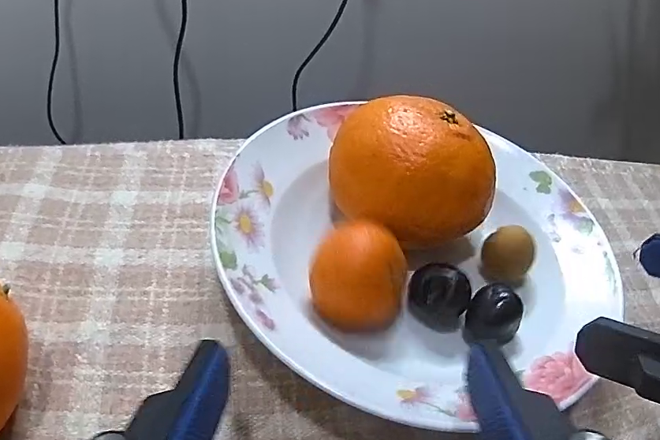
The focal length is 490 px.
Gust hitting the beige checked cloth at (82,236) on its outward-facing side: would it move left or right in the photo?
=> Right.
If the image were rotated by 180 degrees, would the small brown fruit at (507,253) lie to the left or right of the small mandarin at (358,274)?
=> Left.
